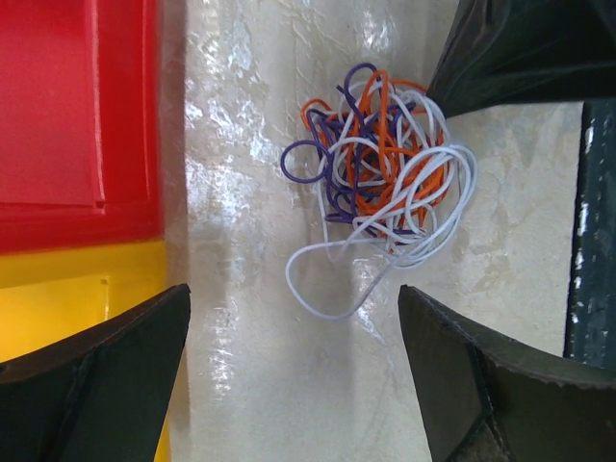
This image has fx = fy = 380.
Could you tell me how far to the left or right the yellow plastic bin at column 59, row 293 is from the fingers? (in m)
0.12 m left

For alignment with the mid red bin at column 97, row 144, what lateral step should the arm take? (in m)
0.07 m left

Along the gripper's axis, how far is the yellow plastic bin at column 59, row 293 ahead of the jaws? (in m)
0.02 m

